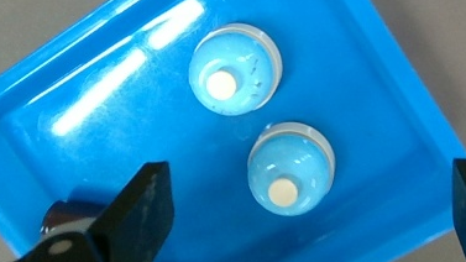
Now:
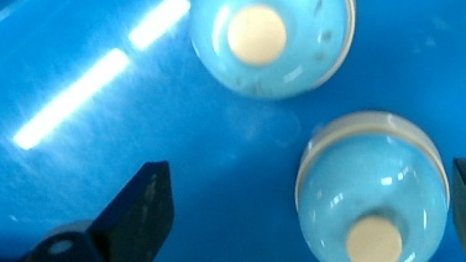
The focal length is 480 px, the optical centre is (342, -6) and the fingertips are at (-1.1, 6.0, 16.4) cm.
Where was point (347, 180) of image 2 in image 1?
[271, 159]
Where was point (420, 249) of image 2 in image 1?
[312, 197]
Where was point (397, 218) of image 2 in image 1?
[296, 180]
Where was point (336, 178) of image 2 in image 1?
[267, 158]
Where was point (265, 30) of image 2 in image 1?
[225, 82]
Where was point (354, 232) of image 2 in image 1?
[272, 187]
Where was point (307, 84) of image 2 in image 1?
[251, 108]
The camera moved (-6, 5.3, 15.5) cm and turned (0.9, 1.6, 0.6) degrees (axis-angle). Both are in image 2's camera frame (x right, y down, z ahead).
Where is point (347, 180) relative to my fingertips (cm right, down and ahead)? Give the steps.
In image 1: (271, 159)
Lens distortion: small
With the camera's turn undone = (271, 159) rotated by (-0.9, -1.6, -0.6) degrees = (259, 169)
Shift in x = 259 - 347 = -88 px
Pixels from centre = 259 - 342 = -83 px
Depth = (focal length × move right - pixels from centre × move ahead) / shift = (480 × (-6) - (-83) × 15.5) / (-88) = (-2880 - (-1286.5)) / (-88) = -1593.5 / (-88) = 18.1 cm
Right of the camera = (x - centre x) × depth / focal length = (347 - 342) × 18.1 / 480 = 0.2 cm
Down from the camera = (y - centre y) × depth / focal length = (180 - (-6)) × 18.1 / 480 = 7.0 cm
From the fingertips = (right, down, depth) - fingertips = (0.2, 7.0, 18.1) - (-1.1, 6.0, 16.4) = (1.3, 1.0, 1.7) cm
Between the fingers? no
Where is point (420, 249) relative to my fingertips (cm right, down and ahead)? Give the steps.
In image 1: (312, 197)
Lens distortion: small
With the camera's turn undone = (312, 197) rotated by (-0.9, -1.6, -0.6) degrees = (300, 207)
Shift in x = 300 - 420 = -120 px
Pixels from centre = 300 - 342 = -42 px
Depth = (focal length × move right - pixels from centre × move ahead) / shift = (480 × (-6) - (-42) × 15.5) / (-120) = (-2880 - (-651)) / (-120) = -2229 / (-120) = 18.6 cm
Right of the camera = (x - centre x) × depth / focal length = (420 - 342) × 18.6 / 480 = 3.0 cm
Down from the camera = (y - centre y) × depth / focal length = (249 - (-6)) × 18.6 / 480 = 9.9 cm
From the fingertips = (right, down, depth) - fingertips = (3.0, 9.9, 18.6) - (-1.1, 6.0, 16.4) = (4.1, 3.9, 2.2) cm
Between the fingers? no
